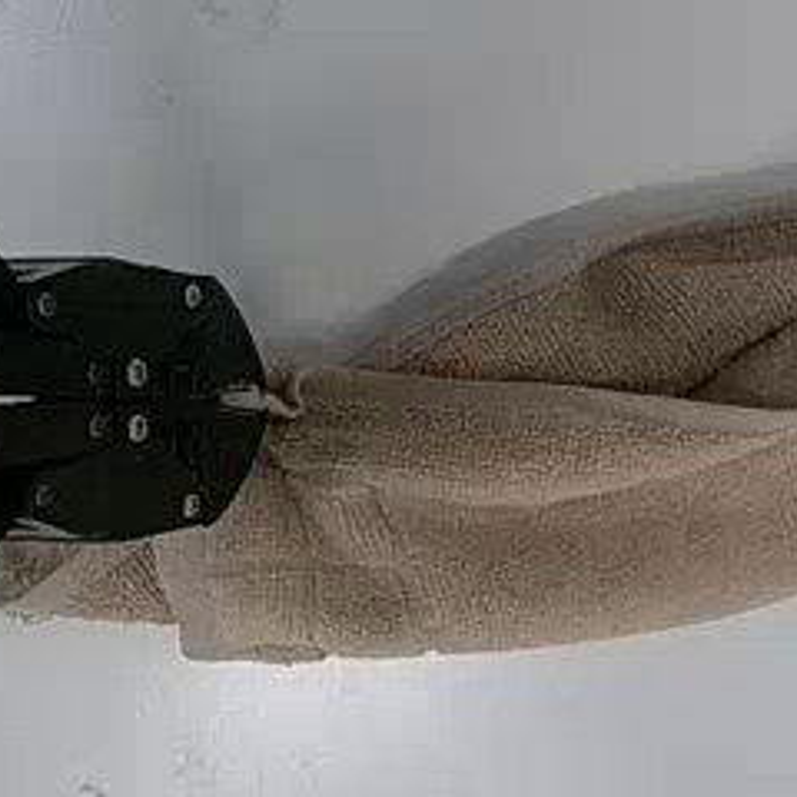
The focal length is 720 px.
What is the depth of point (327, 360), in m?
0.226
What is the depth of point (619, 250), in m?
0.221
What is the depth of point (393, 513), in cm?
23.0
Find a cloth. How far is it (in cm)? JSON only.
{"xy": [712, 403], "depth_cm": 21.7}
